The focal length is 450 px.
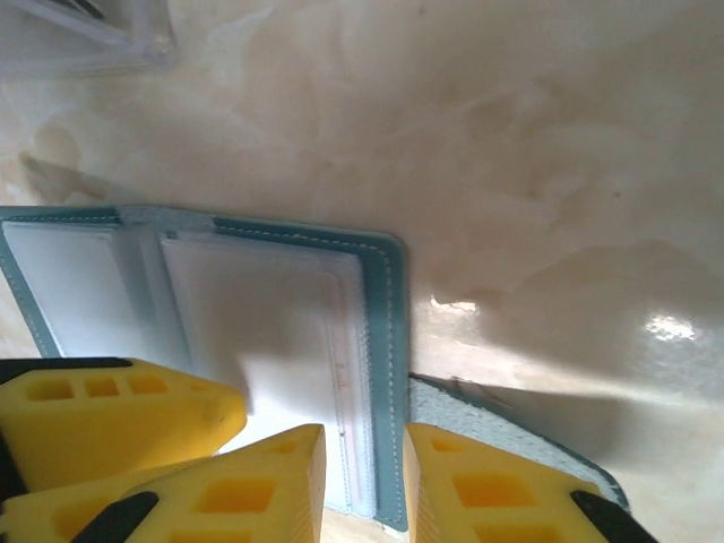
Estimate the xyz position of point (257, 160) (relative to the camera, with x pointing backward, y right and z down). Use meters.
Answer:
(-0.114, -0.027, -0.030)

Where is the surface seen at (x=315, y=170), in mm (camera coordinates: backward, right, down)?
(-108, -11, -26)

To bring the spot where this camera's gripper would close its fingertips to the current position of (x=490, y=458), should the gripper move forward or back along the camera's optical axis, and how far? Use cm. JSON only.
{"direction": "back", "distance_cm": 2.1}

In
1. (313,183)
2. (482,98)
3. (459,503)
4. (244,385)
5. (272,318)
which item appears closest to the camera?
(459,503)

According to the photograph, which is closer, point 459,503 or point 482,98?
point 459,503

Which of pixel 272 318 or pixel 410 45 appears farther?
pixel 272 318

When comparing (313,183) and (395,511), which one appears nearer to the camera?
(313,183)

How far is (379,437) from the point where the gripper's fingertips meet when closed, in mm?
47

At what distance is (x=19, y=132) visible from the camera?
0.522ft

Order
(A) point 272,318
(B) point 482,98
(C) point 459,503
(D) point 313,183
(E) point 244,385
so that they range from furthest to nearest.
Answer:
(E) point 244,385 → (A) point 272,318 → (D) point 313,183 → (B) point 482,98 → (C) point 459,503

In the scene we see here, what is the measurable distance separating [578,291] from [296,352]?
0.082m

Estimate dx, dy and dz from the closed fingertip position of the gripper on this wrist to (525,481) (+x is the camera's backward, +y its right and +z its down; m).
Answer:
(0.027, 0.024, -0.005)

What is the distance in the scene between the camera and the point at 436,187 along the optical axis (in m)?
0.095

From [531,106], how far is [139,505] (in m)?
0.089

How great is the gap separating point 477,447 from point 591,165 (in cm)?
5.4

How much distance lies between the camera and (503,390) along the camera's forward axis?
0.110 m

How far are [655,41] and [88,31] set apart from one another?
5.38 inches

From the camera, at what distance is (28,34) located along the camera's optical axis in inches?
5.29

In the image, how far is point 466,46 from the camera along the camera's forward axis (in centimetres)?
8.1

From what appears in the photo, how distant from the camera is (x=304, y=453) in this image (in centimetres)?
7.5

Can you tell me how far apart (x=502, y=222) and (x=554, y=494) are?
0.052 metres

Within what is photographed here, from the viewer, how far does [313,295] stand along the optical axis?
4.88 inches

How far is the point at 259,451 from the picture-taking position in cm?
7.6

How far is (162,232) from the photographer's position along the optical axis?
5.56 inches

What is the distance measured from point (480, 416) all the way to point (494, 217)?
0.177 feet

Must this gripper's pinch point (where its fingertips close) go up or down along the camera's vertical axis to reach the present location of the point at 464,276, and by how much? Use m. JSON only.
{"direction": "up", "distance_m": 0.035}

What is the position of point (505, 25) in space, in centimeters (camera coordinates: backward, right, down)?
(-7.7, 2.5, -4.4)
